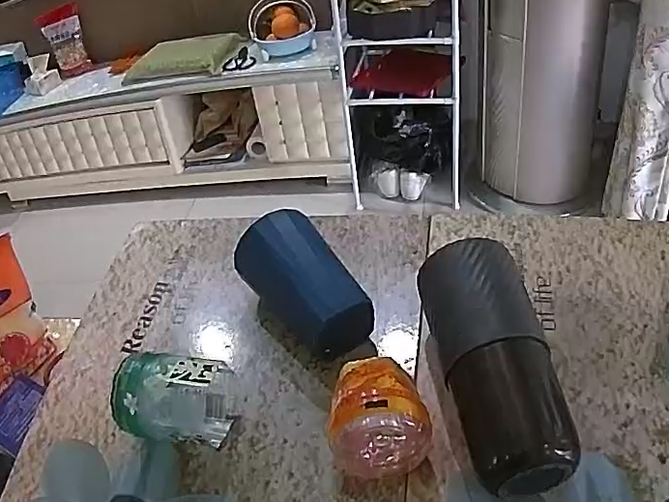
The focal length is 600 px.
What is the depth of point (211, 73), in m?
1.62
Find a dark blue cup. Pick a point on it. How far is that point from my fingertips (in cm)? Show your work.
Where the fingertips would meet: at (415, 491), depth ≈ 12.9 cm
Dark blue cup: at (283, 260), depth ≈ 44.8 cm
Ahead = object depth - fingertip depth = 44.8 - 12.9 = 31.9 cm
Right of the fingertips ≈ -9.9 cm
Down from the fingertips ≈ -8.8 cm
Distance = sqrt(ahead^2 + right^2 + down^2) = sqrt(31.9^2 + (-9.9)^2 + (-8.8)^2) = 34.5 cm
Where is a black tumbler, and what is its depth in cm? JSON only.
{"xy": [519, 430], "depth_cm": 34.3}
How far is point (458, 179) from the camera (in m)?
1.83
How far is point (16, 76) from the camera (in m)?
1.74
